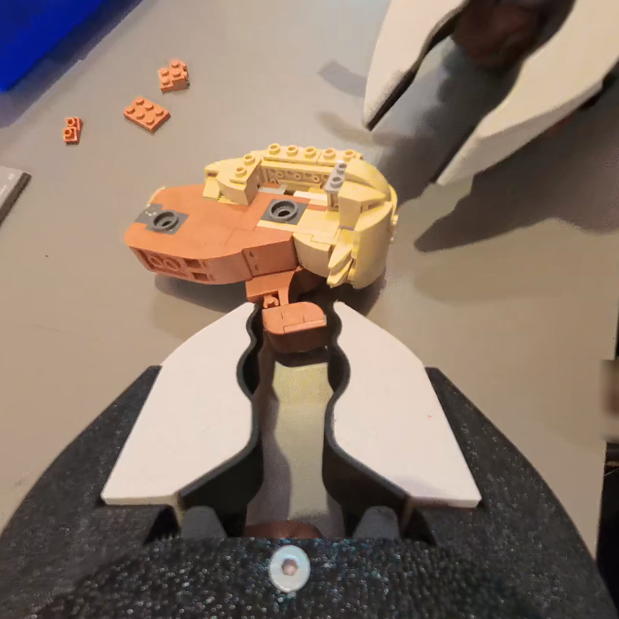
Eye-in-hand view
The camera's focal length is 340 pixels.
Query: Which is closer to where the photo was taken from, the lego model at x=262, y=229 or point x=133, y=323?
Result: lego model at x=262, y=229
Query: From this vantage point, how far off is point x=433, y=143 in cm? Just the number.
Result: 20.2
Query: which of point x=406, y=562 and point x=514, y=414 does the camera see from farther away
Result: point x=514, y=414
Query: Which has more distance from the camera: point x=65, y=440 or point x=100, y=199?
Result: point x=100, y=199
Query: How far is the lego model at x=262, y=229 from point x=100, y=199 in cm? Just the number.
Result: 11.5
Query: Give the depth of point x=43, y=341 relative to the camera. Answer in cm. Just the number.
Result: 15.8
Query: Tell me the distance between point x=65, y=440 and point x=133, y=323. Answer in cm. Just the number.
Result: 5.9
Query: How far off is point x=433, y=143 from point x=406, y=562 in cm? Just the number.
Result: 20.7
